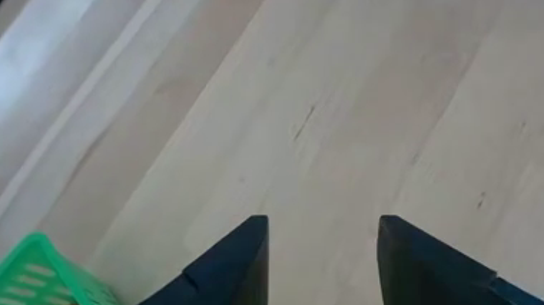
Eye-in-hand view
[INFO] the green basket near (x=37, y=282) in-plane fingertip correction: Left 13.3 cm, then down 8.4 cm.
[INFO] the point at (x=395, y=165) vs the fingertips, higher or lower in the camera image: Higher.
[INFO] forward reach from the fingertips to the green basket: 10.0 cm.
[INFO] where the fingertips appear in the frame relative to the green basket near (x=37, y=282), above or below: Above.
